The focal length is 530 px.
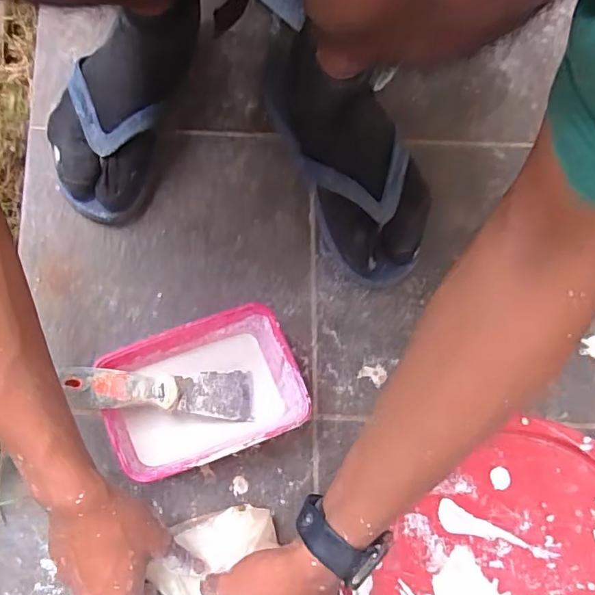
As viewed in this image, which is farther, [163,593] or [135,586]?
[163,593]

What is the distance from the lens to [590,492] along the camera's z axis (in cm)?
53.4

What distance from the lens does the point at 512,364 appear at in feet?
0.962

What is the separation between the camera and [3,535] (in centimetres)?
41.4

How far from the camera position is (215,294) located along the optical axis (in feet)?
1.768

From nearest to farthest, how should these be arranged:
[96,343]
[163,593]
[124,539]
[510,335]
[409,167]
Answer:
[510,335], [124,539], [163,593], [96,343], [409,167]

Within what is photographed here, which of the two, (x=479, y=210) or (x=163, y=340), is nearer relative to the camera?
(x=163, y=340)

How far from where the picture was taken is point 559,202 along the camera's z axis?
289 millimetres

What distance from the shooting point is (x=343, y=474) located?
34.1 centimetres

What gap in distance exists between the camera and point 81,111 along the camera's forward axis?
20.38 inches

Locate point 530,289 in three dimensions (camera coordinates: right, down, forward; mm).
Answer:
(109, 0, 293)

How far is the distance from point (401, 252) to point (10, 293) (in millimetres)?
375

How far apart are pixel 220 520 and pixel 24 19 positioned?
0.623m

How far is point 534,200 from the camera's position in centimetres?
29.6

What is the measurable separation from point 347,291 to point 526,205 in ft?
0.898

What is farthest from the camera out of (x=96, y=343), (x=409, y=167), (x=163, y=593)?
(x=409, y=167)

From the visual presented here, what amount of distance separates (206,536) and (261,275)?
26.0cm

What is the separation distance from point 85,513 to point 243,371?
21.9 centimetres

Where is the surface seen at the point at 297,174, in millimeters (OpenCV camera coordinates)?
(-8, -123, 603)

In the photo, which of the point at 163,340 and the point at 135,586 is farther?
the point at 163,340

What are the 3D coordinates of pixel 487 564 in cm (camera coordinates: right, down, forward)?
(16.8, 24.4, 48.7)

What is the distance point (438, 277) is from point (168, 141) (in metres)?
0.311

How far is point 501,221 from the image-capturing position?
12.09 inches
